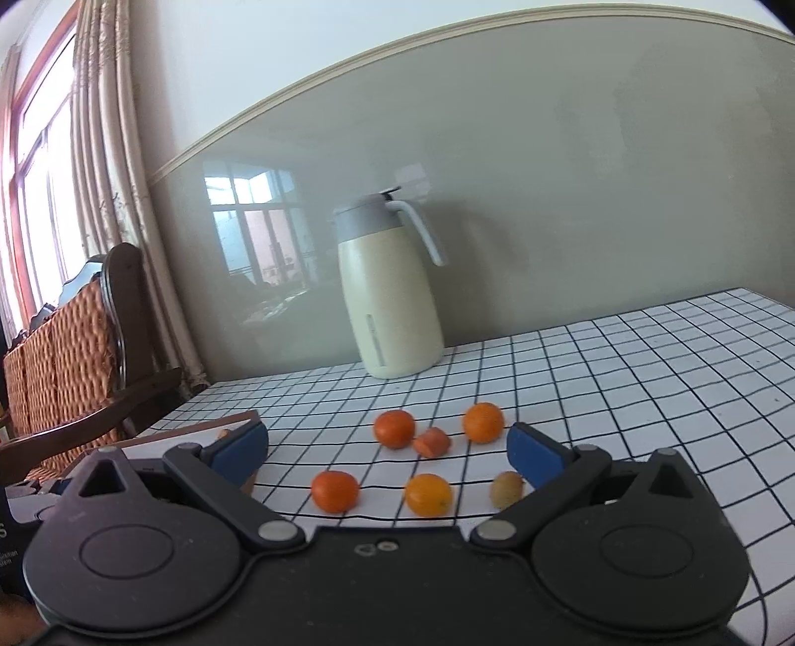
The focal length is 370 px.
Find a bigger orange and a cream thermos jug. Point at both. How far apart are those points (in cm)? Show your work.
Bigger orange: at (484, 420), depth ≈ 32.0 cm
Cream thermos jug: at (385, 281), depth ≈ 51.9 cm
Offset across the image ≈ 17.8 cm
Depth offset = 51.9 − 32.0 = 19.9 cm
Straight-line distance = √(offset across the image² + depth offset²) = √(17.8² + 19.9²) = 26.7 cm
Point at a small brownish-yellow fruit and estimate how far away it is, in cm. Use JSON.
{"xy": [506, 490], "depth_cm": 23.0}
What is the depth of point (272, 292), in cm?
73.7
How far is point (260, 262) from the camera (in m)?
0.73
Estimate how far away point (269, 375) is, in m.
0.75
